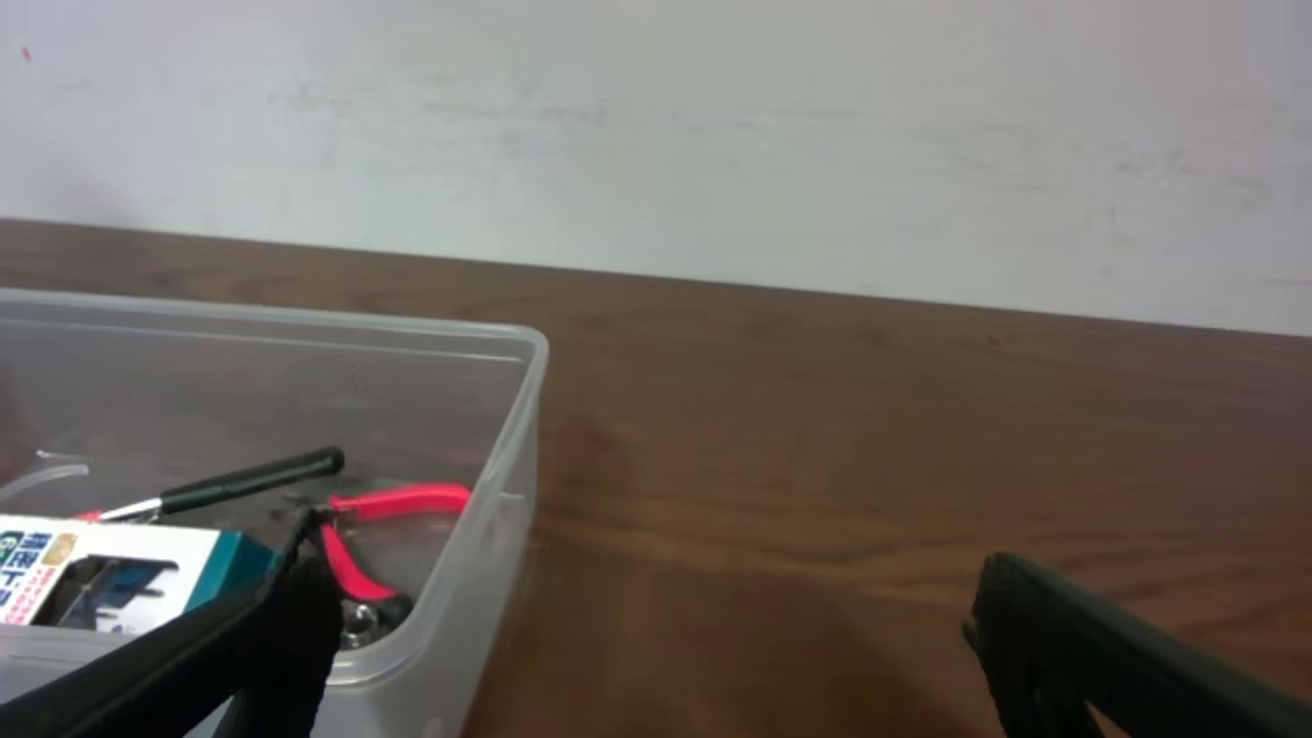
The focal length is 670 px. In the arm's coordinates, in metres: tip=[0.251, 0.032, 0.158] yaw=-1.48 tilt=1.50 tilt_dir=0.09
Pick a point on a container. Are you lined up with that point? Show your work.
Container: at (160, 392)
Where the gripper would land if lowered straight down: below the picture
Gap right in the picture: about -0.263 m
Gap up in the picture: about 0.235 m
Picture right, in the arm's axes = (cos(yaw), sin(yaw)) = (cos(-1.48), sin(-1.48)) = (0.091, -0.996)
Picture up, in the arm's axes = (-sin(yaw), cos(yaw)) = (0.996, 0.091)
Move = gap right * picture right + gap up * picture up = -0.263 * (0.091, -0.996) + 0.235 * (0.996, 0.091) = (0.210, 0.283) m
New position = tip + move = (0.251, 0.032) + (0.210, 0.283) = (0.461, 0.315) m
Distance to move = sqrt(0.210^2 + 0.283^2) = 0.352 m
Lined up (within 0.02 m)? 0.352 >= 0.02, so no
